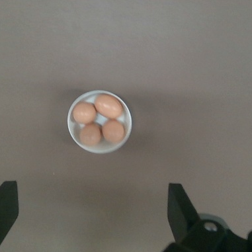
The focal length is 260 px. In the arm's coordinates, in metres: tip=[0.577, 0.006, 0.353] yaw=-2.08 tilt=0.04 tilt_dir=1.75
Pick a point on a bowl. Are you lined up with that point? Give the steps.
Bowl: at (99, 121)
Where the gripper would land: (109, 104)
Gap right in the image: about -0.021 m
Gap up in the image: about -0.039 m
Image right, in the arm's axes = (cos(yaw), sin(yaw)) = (cos(-2.08), sin(-2.08)) = (-0.487, -0.873)
Image up, in the arm's axes = (-sin(yaw), cos(yaw)) = (0.873, -0.487)
Move = gap right * image right + gap up * image up = -0.021 * (-0.487, -0.873) + (-0.039) * (0.873, -0.487) = (-0.024, 0.037) m
New position = tip + move = (0.577, 0.006) + (-0.024, 0.037) = (0.553, 0.043) m
Distance to move = sqrt((-0.024)^2 + 0.037^2) = 0.044 m
Lined up (within 0.02 m)? 0.044 >= 0.02, so no
